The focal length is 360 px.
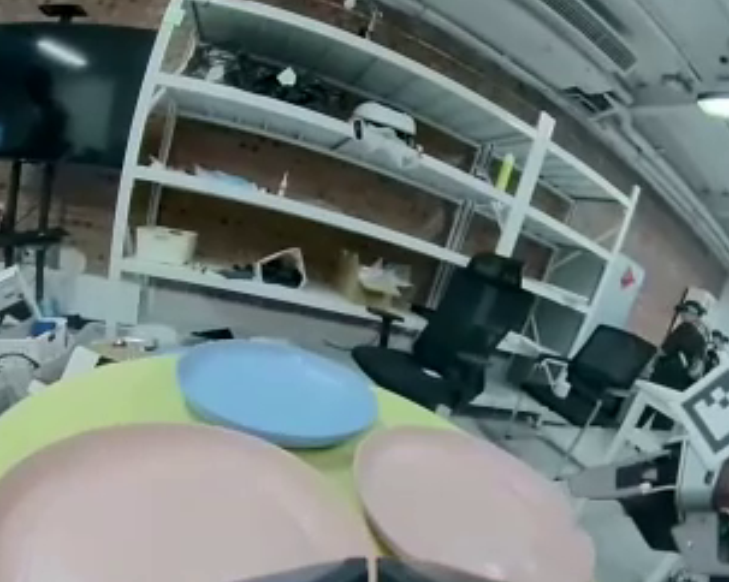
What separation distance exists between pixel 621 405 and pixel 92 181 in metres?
3.414

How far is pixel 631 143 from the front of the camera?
2.705 metres

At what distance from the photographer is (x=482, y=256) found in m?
1.940

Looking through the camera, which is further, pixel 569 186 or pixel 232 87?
pixel 569 186

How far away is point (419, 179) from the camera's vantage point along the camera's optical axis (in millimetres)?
2356

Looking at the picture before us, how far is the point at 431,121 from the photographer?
2414 mm

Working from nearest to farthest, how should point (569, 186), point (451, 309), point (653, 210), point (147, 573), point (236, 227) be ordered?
point (147, 573) < point (451, 309) < point (236, 227) < point (569, 186) < point (653, 210)

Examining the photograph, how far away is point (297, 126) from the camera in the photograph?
71.88 inches

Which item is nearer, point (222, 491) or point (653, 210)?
point (222, 491)

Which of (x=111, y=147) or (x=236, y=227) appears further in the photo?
(x=236, y=227)

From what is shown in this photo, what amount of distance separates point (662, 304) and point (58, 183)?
5.708 m

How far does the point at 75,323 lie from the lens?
199.8cm

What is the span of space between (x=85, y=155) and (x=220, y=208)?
82.1 cm

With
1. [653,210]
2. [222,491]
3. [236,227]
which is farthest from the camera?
[653,210]

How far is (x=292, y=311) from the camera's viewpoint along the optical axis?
243.6 centimetres

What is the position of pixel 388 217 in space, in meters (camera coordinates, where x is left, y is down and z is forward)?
(-0.162, -0.506, 2.539)

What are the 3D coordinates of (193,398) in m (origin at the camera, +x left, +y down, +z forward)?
(0.174, 0.102, 0.337)

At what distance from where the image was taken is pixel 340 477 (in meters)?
0.315

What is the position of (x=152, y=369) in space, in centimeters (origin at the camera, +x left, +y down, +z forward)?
(26.5, 8.7, 41.2)

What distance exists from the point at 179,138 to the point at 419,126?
1508 mm

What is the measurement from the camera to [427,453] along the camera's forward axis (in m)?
0.386

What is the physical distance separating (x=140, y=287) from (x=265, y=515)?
2257 mm

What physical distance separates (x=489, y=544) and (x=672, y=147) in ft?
14.039
